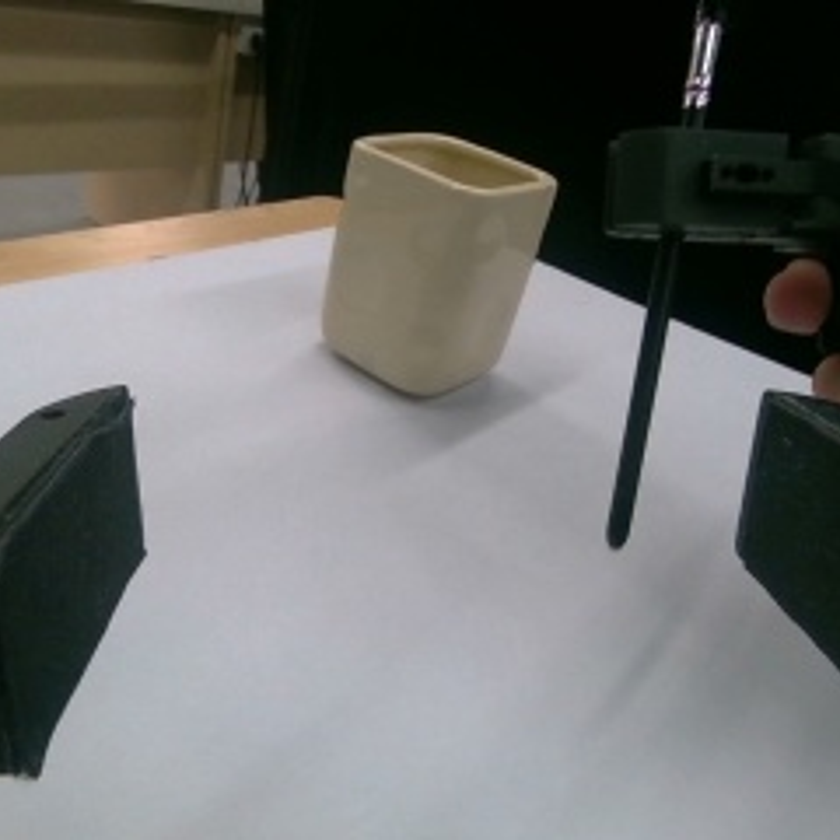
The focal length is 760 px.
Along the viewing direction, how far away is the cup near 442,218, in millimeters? 326 mm.
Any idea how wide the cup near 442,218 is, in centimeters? 9.5 cm.
